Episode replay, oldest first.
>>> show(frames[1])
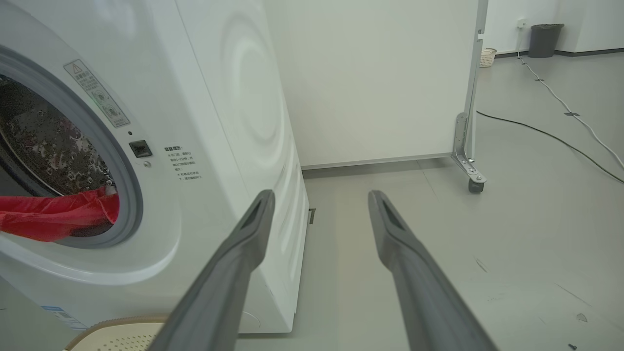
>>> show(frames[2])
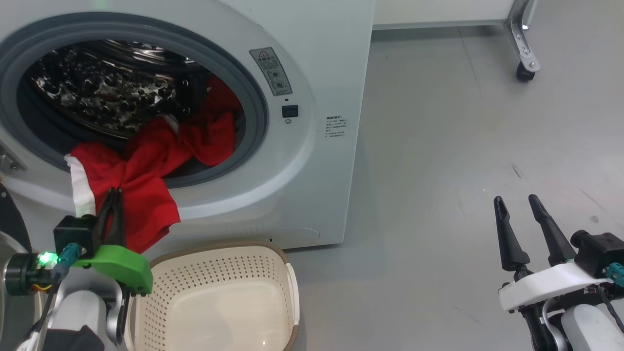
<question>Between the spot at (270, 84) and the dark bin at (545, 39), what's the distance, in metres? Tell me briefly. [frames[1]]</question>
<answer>About 3.369 m.</answer>
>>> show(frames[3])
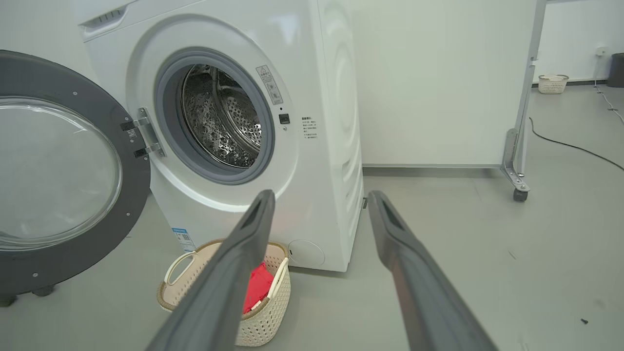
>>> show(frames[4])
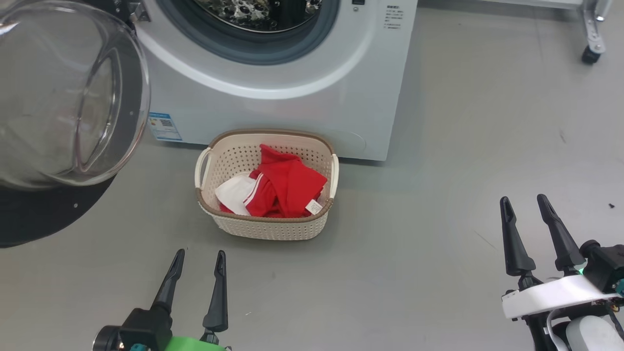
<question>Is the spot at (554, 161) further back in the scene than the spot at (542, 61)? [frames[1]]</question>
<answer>Nope</answer>
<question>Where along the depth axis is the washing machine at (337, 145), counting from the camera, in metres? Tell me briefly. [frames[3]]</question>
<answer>0.574 m or so.</answer>
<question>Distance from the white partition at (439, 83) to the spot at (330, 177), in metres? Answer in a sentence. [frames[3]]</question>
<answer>I get 0.721 m.</answer>
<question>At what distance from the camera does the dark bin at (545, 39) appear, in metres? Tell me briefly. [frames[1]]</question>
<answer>Roughly 2.301 m from the viewpoint.</answer>
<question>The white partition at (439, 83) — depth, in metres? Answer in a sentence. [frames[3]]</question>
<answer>It's about 0.927 m away.</answer>
